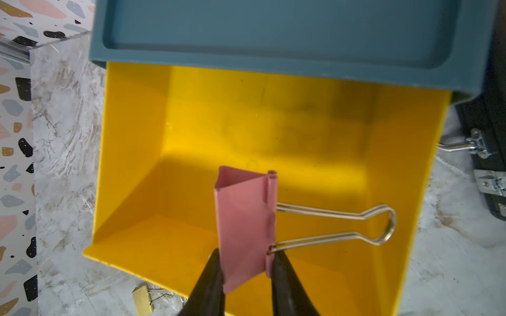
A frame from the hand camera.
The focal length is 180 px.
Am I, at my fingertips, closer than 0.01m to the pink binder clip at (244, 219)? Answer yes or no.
No
